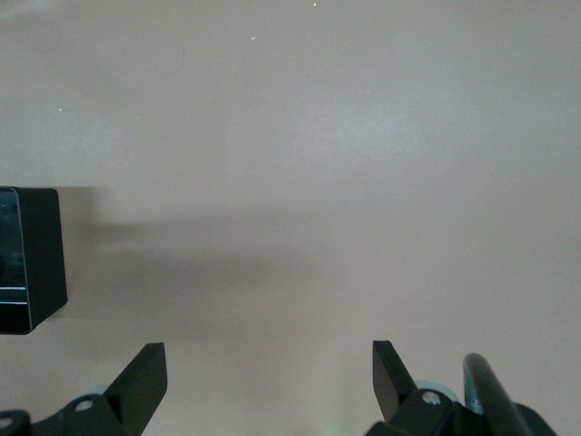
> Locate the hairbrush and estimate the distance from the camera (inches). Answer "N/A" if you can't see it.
N/A
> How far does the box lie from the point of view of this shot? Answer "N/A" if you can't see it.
22.5 inches.
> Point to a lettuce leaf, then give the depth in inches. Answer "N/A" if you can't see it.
N/A
